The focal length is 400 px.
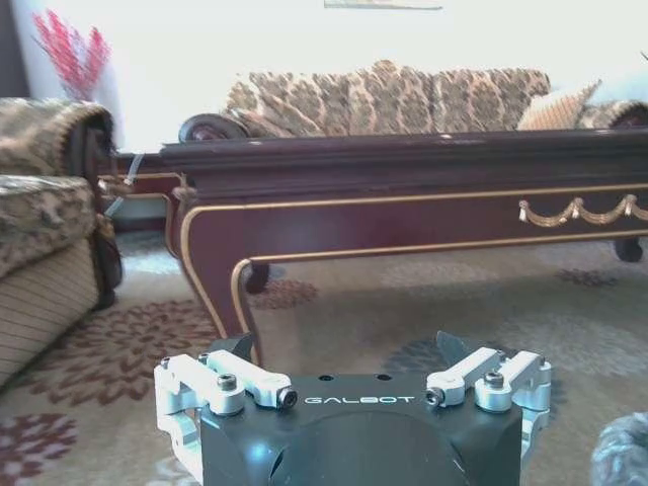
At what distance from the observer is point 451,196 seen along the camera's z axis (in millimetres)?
700

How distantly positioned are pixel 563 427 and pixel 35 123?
4.727 feet

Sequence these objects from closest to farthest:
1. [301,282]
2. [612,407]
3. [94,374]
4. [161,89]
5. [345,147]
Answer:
[345,147] < [612,407] < [94,374] < [301,282] < [161,89]

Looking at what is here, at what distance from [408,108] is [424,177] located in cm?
185.9

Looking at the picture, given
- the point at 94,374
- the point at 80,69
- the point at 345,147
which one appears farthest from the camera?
the point at 80,69

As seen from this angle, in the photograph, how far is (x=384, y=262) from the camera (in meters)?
1.725

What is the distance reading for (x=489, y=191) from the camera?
70.8cm

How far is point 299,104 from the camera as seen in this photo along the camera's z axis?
2264 mm

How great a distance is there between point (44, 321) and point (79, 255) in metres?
0.242

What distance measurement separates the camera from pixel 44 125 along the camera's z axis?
3.538 ft

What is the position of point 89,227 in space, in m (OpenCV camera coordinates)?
(-0.643, -0.057, 1.080)

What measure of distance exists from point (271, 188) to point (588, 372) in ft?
2.563

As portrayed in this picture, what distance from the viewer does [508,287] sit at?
1377 mm

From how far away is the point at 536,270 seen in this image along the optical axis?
1.537m

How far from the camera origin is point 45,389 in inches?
33.92

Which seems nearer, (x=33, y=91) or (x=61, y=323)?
(x=61, y=323)

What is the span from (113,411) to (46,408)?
14.5 cm

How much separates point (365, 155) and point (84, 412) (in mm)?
731

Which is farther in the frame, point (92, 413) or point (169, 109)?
point (169, 109)

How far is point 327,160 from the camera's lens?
2.098 feet

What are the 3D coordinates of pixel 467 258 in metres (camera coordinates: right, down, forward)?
(0.623, 0.046, 1.745)

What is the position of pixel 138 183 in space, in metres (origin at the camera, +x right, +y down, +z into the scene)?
(-0.841, -0.291, 1.784)

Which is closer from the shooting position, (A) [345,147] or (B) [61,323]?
(A) [345,147]
